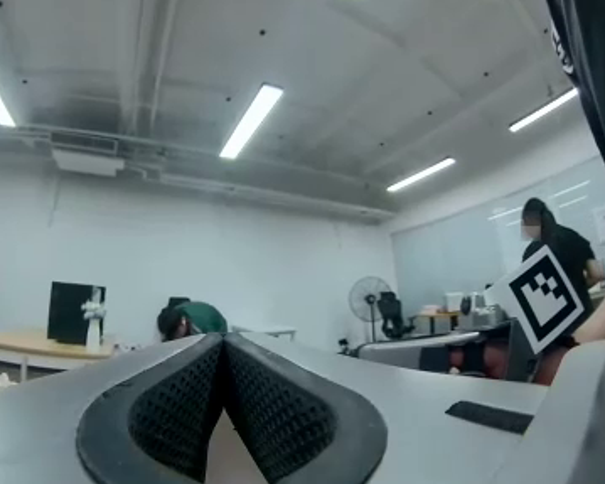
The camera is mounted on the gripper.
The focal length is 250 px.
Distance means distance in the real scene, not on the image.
**How much distance lies between the spot at pixel (157, 161) and the spot at pixel (39, 76), point to point? Round it.**
204 centimeters

**depth of the spot at pixel (39, 76)
Round it.**
156 centimeters

**Camera-to-spot at pixel (105, 100) range? Round it.**
233 centimeters

**closer one? the spot at pixel (37, 54) / the spot at pixel (246, 287)**
The spot at pixel (37, 54)

**Say which is more distant from the camera: the spot at pixel (120, 339) or the spot at pixel (290, 10).**
The spot at pixel (120, 339)

**How far into the scene is the spot at pixel (157, 161), counting from the camera? Round it.**
318 centimeters

**What is the direct line distance between the spot at pixel (105, 100) and the spot at pixel (290, 10)? Round it.**
260 centimeters

